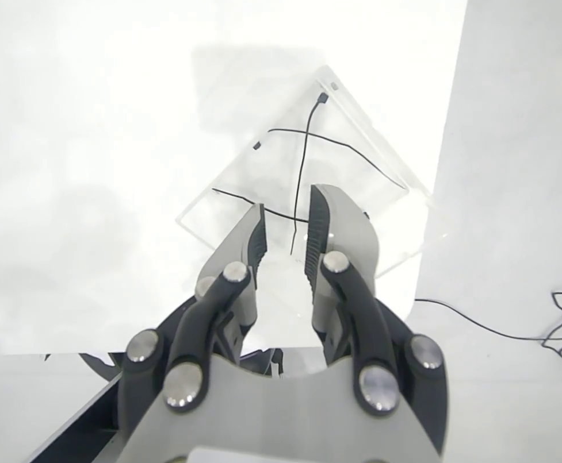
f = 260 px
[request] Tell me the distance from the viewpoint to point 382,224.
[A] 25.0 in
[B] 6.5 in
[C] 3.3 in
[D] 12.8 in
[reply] [B]
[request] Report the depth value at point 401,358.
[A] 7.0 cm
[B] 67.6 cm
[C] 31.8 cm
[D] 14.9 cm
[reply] [A]
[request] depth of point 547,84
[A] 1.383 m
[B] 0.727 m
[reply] [B]
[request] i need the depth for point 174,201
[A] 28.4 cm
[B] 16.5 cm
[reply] [B]
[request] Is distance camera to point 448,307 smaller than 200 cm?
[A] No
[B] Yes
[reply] [B]
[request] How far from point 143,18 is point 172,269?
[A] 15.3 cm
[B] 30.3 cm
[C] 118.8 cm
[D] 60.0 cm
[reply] [A]
